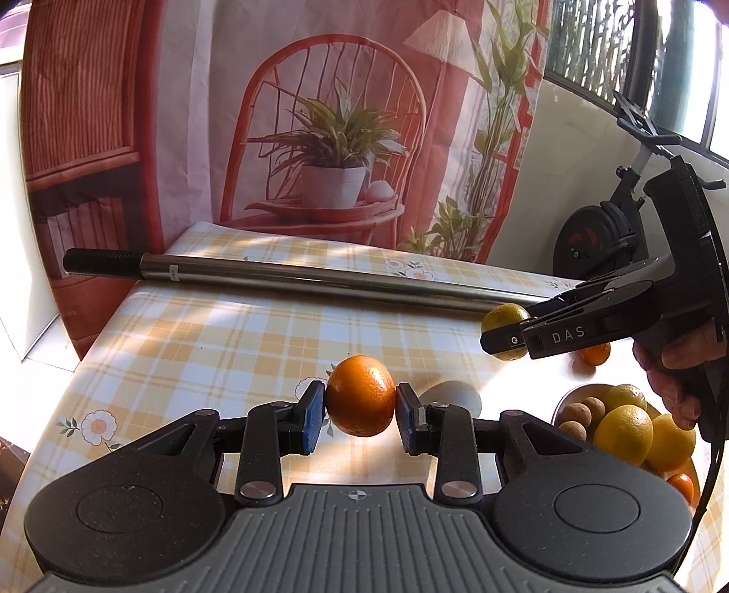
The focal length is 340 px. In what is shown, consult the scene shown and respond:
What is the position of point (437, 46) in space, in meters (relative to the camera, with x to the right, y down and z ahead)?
(0.163, -0.540, 0.536)

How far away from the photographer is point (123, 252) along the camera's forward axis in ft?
1.04

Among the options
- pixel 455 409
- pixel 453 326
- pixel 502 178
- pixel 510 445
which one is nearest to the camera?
pixel 510 445

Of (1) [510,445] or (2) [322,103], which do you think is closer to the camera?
(1) [510,445]

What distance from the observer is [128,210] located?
1.326 feet

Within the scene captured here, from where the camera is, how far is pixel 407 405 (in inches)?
4.72

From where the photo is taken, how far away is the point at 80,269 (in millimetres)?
305

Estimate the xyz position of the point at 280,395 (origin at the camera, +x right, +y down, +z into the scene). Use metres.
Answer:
(-0.057, 0.064, 0.242)

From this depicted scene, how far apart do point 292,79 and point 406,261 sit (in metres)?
0.34

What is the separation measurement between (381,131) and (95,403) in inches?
24.90

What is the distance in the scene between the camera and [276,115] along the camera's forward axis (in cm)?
46.8

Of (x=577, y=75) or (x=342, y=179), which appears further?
(x=577, y=75)

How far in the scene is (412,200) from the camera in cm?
78.0

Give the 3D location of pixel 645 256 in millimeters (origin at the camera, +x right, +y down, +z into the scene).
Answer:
(1039, -189, 893)

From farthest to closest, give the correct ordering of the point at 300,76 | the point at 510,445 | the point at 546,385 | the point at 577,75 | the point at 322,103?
the point at 577,75 > the point at 322,103 > the point at 300,76 > the point at 546,385 > the point at 510,445

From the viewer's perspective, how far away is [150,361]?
241 millimetres

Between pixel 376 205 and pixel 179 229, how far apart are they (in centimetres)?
40.4

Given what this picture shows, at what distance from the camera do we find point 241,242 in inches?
17.07

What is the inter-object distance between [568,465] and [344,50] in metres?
0.62

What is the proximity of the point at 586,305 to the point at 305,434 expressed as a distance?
17.2cm

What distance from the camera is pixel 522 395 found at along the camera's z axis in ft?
0.92

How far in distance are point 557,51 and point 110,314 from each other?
193.5cm

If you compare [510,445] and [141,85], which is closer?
[510,445]
